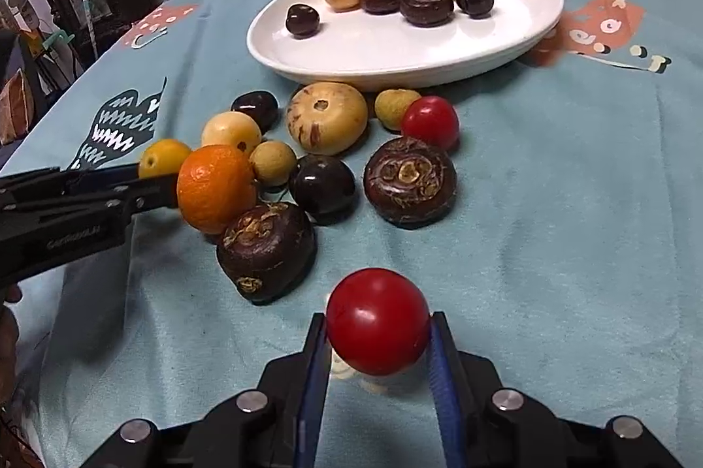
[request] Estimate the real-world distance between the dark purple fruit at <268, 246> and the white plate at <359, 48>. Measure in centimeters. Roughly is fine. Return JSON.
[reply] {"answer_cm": 19}
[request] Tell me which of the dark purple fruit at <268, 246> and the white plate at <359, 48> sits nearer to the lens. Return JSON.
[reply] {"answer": "dark purple fruit"}
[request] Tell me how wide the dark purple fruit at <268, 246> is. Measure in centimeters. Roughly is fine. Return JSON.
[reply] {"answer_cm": 4}
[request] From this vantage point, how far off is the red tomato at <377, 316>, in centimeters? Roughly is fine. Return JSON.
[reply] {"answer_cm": 11}
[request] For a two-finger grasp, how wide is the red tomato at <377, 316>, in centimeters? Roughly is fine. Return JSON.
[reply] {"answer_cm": 3}
